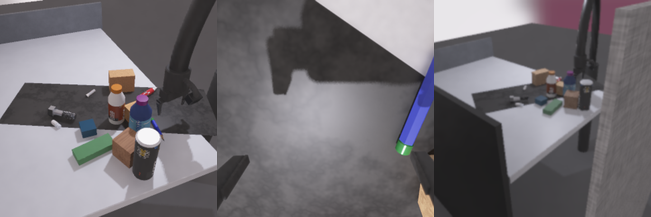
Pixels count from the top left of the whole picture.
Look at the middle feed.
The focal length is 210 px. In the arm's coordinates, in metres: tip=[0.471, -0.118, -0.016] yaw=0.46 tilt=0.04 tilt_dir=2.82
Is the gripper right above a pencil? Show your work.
Pencil: at (428, 91)
Going straight down, the gripper lands at: (336, 117)
Gap right in the image: about 0.057 m
Gap up in the image: about 0.022 m
Image right, in the arm's axes = (cos(yaw), sin(yaw)) = (cos(0.46), sin(0.46)) = (0.896, 0.444)
Image up, in the arm's axes = (-sin(yaw), cos(yaw)) = (-0.444, 0.896)
Move = gap right * image right + gap up * image up = 0.057 * (0.896, 0.444) + 0.022 * (-0.444, 0.896) = (0.041, 0.045) m
New position = tip + move = (0.471, -0.118) + (0.041, 0.045) = (0.512, -0.073) m
Distance to move = sqrt(0.041^2 + 0.045^2) = 0.061 m
Lined up (within 0.02 m)? 0.061 >= 0.02, so no
